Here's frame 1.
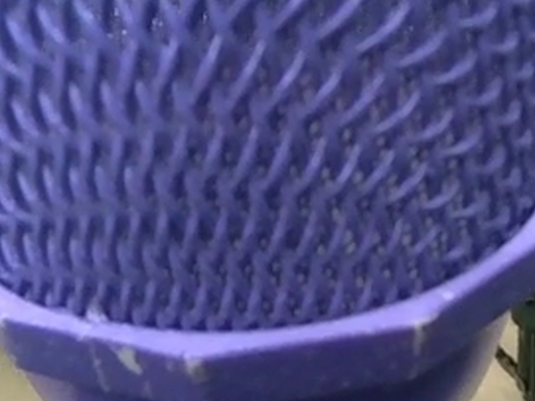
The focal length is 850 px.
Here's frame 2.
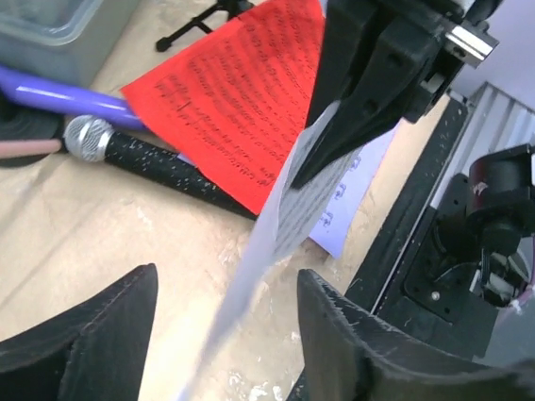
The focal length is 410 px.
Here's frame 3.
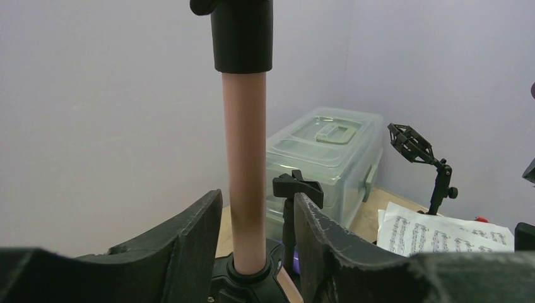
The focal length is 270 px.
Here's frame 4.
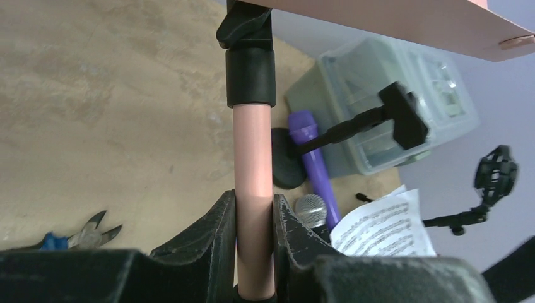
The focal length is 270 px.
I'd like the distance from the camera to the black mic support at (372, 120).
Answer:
0.345 meters.
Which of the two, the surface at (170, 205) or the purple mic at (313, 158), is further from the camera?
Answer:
The purple mic at (313, 158).
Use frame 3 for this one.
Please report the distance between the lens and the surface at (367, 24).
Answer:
0.747 meters.
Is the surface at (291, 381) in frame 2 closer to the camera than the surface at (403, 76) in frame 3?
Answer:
Yes.
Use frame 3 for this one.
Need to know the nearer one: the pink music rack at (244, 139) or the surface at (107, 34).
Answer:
The pink music rack at (244, 139).
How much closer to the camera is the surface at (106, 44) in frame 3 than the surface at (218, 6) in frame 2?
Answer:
0.071 meters.
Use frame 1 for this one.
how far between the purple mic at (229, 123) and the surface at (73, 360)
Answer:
0.022 meters.
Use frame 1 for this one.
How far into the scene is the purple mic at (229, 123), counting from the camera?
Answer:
0.058 meters.
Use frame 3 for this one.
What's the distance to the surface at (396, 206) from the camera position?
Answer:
0.498 meters.
